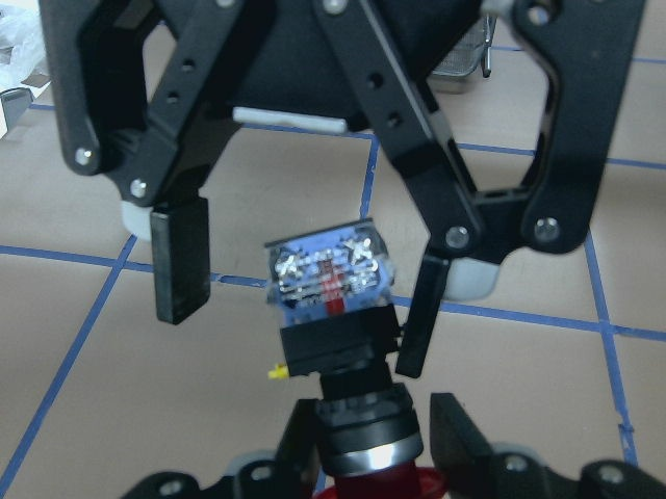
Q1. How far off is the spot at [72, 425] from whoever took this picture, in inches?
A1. 15.5

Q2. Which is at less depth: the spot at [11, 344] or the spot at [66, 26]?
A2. spot at [66, 26]

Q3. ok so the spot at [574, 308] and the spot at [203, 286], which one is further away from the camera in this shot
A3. spot at [574, 308]

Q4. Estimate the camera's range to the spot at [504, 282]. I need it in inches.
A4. 18.8

